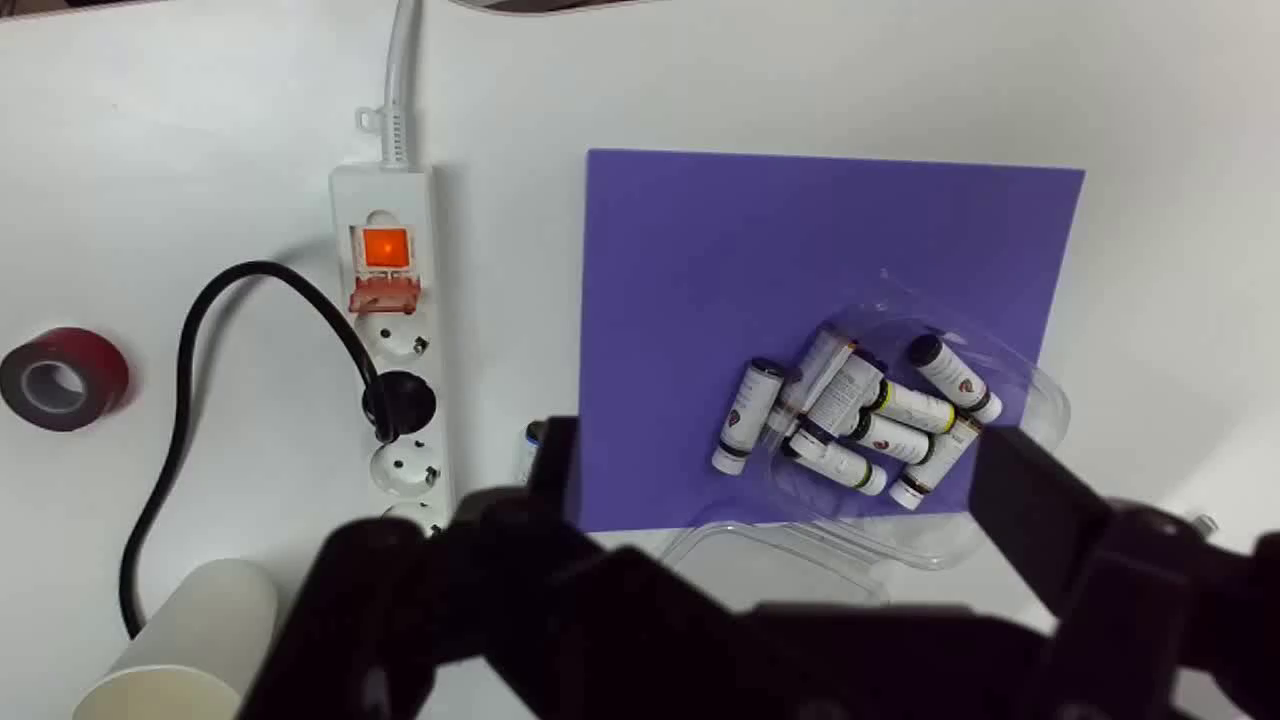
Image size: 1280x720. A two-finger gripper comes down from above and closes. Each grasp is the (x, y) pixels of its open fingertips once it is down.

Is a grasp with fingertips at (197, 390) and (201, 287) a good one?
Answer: No

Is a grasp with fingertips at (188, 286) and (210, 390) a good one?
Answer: No

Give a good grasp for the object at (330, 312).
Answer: [[315, 343], [409, 317]]

